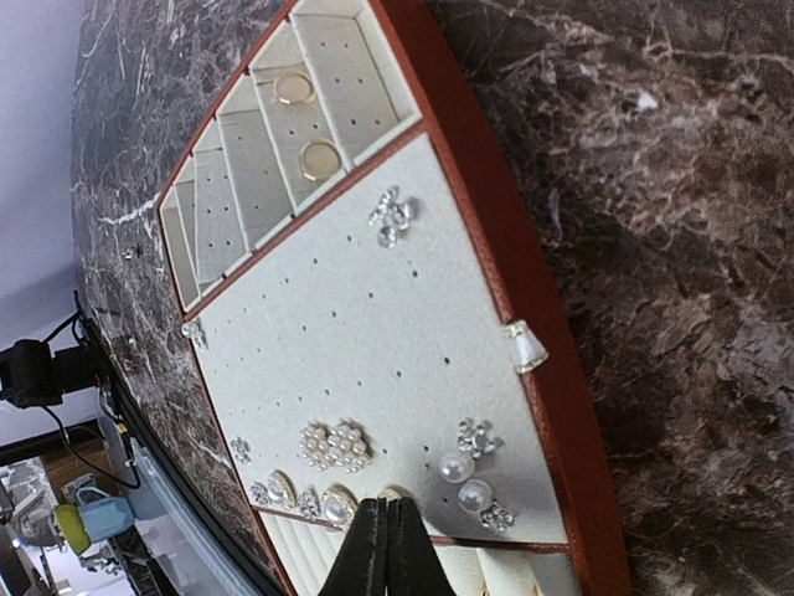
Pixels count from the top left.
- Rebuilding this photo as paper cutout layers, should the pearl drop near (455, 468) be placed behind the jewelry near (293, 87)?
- no
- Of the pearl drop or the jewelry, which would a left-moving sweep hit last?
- the jewelry
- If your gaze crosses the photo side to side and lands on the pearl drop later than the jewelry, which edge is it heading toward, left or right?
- right
